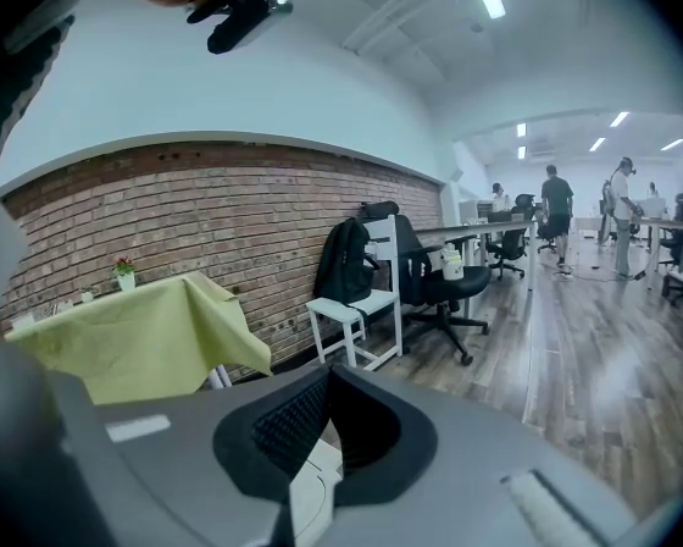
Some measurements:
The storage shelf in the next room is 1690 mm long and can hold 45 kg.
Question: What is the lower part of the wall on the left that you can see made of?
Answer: Brick

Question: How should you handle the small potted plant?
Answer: Grip the pot gently, keep it upright

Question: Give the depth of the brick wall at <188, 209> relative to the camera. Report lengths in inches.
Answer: The camera is 28.4 in from the brick wall at <188, 209>.

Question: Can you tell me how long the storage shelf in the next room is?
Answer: 1690 mm

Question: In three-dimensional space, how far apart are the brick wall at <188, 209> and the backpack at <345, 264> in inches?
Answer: Straight line: 34.5 in.

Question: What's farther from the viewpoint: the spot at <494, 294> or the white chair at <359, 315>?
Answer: It would be the spot at <494, 294>.

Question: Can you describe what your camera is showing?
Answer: A bright office with a wood-look floor, a table under a yellow-green cloth, a white chair holding a black bag, black office chairs, and people near desks in the background.

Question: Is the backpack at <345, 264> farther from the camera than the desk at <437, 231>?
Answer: No.

